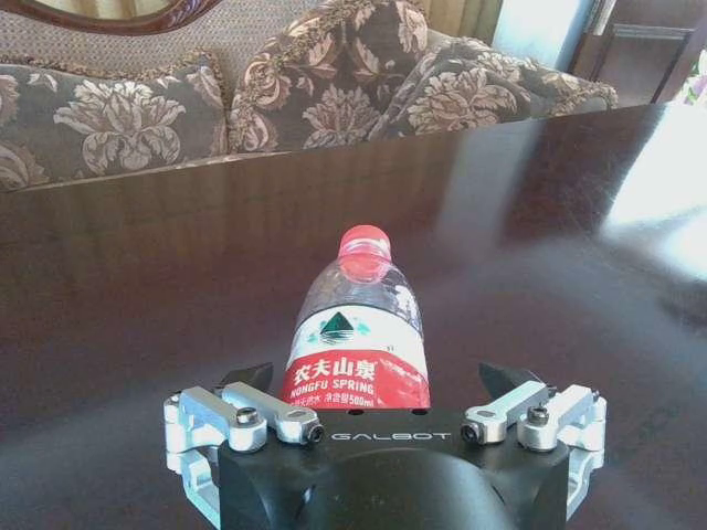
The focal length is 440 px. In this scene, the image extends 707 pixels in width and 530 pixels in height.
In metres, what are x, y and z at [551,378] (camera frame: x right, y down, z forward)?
(0.118, 0.065, 0.259)

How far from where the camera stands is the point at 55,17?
1161 mm

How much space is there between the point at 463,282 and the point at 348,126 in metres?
1.235

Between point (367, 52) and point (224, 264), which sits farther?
point (367, 52)

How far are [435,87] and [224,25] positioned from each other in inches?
27.38

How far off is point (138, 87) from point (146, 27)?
0.268 metres

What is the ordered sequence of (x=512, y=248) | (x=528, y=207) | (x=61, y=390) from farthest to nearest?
(x=528, y=207)
(x=512, y=248)
(x=61, y=390)

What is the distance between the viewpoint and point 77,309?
25.2 cm

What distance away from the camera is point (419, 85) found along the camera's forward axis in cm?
129.0

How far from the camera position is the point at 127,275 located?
27.9 centimetres

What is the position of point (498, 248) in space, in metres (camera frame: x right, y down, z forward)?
(0.118, -0.018, 0.357)

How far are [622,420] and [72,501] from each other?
0.274 meters

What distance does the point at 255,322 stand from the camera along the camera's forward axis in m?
0.262

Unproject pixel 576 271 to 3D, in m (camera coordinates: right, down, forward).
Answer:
(0.178, 0.000, 0.349)

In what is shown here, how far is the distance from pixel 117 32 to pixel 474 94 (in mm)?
1036

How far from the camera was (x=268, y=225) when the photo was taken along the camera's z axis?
338 millimetres

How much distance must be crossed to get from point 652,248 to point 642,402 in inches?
7.71

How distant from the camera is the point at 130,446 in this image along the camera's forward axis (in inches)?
7.72

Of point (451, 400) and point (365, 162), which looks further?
point (365, 162)

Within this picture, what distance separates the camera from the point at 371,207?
1.233ft

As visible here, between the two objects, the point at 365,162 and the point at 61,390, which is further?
the point at 365,162

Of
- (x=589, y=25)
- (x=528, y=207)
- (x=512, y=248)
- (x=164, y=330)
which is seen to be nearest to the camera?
(x=164, y=330)

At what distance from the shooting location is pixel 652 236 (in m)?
0.408
